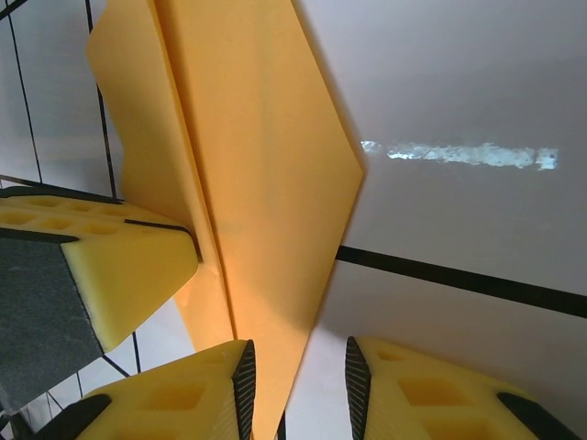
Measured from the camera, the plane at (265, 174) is 0.10 m away.
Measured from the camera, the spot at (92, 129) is 0.17 m away.
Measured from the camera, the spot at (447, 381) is 0.07 m away.
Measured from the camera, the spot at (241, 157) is 0.11 m away.
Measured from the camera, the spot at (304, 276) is 0.10 m away.
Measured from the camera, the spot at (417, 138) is 0.07 m away.
